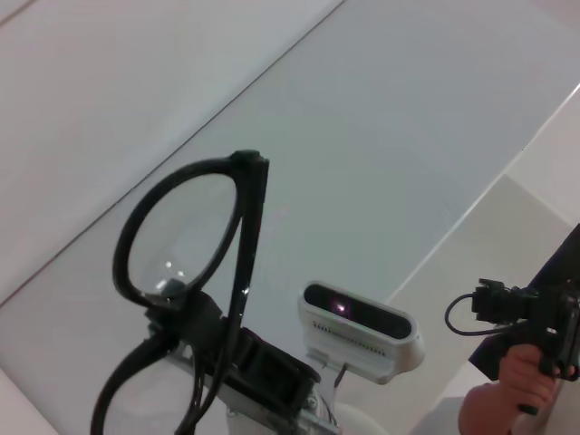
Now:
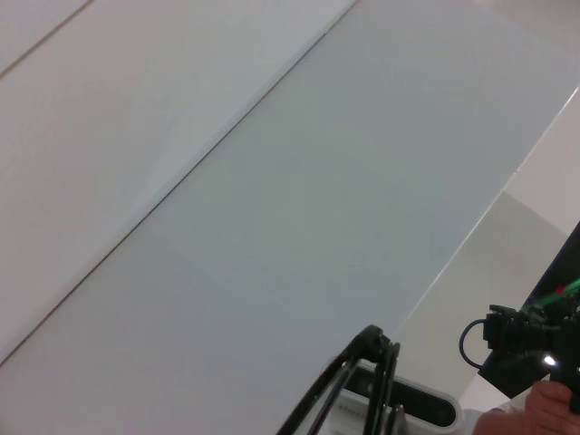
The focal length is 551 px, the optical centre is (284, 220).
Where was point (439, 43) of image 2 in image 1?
[454, 17]
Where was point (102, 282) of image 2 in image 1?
[106, 227]
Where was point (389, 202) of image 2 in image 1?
[390, 171]
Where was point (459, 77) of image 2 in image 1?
[471, 53]
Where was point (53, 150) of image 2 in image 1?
[65, 87]
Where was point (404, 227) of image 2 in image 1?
[404, 195]
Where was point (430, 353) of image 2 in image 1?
[424, 334]
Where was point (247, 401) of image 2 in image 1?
hidden
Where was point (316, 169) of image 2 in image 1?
[322, 133]
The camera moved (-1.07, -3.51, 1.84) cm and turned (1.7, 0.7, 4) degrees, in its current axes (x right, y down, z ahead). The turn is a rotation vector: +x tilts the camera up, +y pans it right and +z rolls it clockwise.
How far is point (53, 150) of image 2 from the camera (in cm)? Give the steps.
In image 1: (65, 87)
Lens distortion: small
Corrected for the turn = (65, 87) rotated by (-1.7, -0.7, -4) degrees = (50, 119)
Disparity in y = 119 − 150 = -31 px
Pixels from centre = 119 − 220 = -101 px
Depth = (focal length × move down − pixels from centre × move ahead) / disparity = (551 × (-3.51) − (-101) × 1.84) / (-31) = (-1934.01 − (-185.84)) / (-31) = -1748.17 / (-31) = 56.4 cm
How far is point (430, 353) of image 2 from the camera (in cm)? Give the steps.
In image 1: (424, 334)
Lens distortion: small
Corrected for the turn = (424, 334) rotated by (-1.7, -0.7, -4) degrees = (426, 341)
Disparity in y = 341 − 353 = -12 px
Pixels from centre = 341 − 220 = 121 px
Depth = (focal length × move down − pixels from centre × move ahead) / disparity = (551 × (-3.51) − 121 × 1.84) / (-12) = (-1934.01 − 222.64) / (-12) = -2156.65 / (-12) = 179.7 cm
